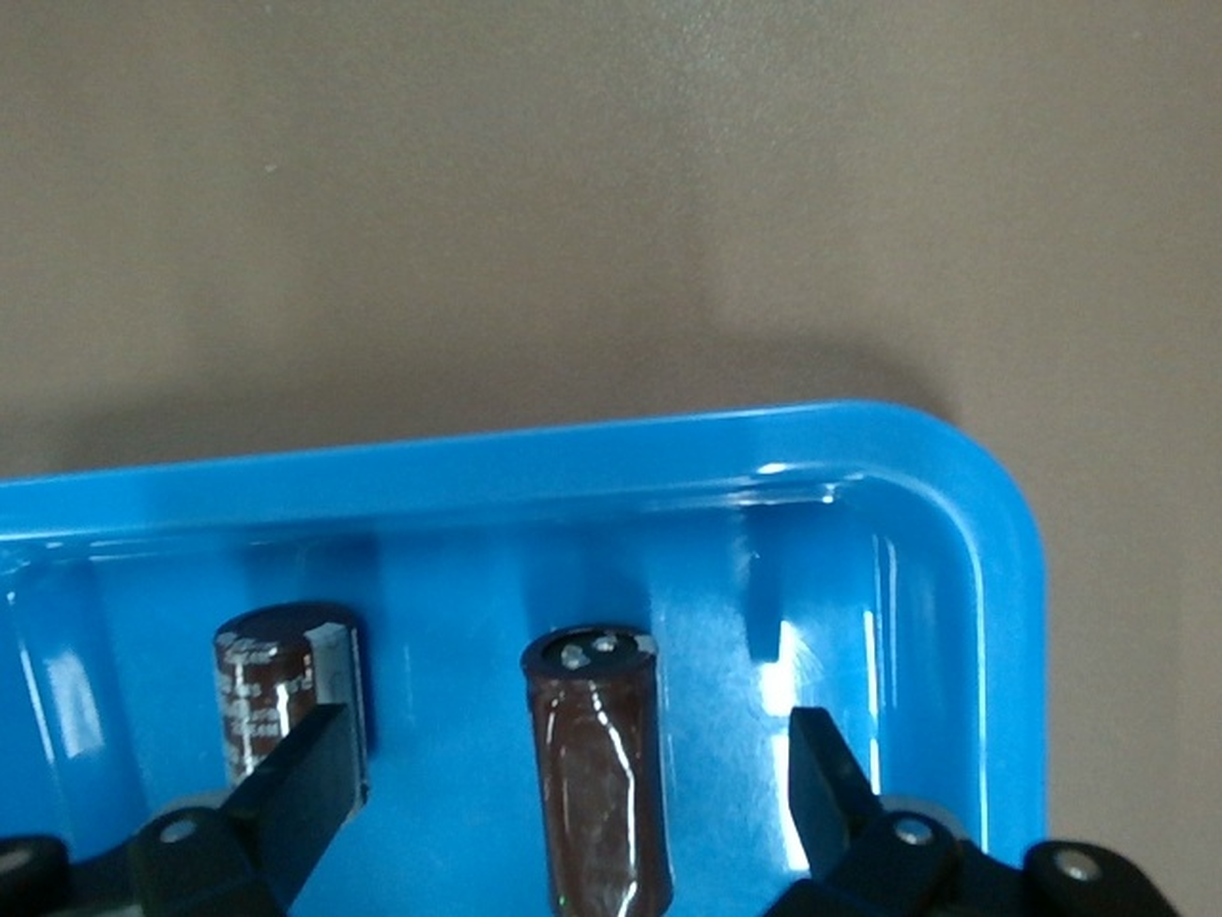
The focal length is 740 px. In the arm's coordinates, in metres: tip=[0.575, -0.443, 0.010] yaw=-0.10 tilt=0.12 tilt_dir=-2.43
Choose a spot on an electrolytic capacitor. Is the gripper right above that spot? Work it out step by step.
Electrolytic capacitor: at (606, 774)
Spot straight below the gripper: (570, 746)
Gap right in the picture ≈ 0.009 m
Gap up in the picture ≈ 0.004 m
Picture right, in the arm's axes = (cos(yaw), sin(yaw)) = (cos(-0.10), sin(-0.10)) = (0.995, -0.100)
Picture up, in the arm's axes = (-sin(yaw), cos(yaw)) = (0.100, 0.995)
Move = gap right × picture right + gap up × picture up = 0.009 × (0.995, -0.100) + 0.004 × (0.100, 0.995) = (0.009, 0.003) m
Goal = tip + move = (0.575, -0.443) + (0.009, 0.003) = (0.584, -0.440) m
Length of the move = √(0.009² + 0.003²) = 0.009 m
Lined up (within 0.02 m)? 0.009 < 0.02, so yes
